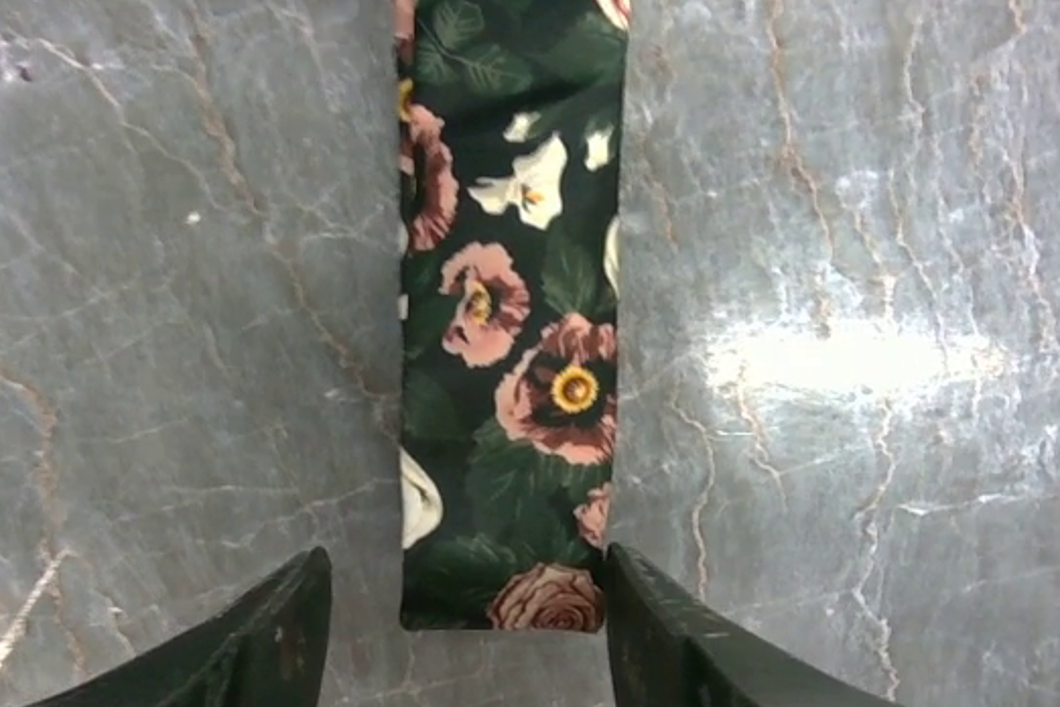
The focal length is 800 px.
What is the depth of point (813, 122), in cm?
12.6
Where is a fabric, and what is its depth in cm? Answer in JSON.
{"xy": [508, 57], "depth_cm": 11.2}
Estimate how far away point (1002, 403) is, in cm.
13.8
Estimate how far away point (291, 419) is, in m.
0.153
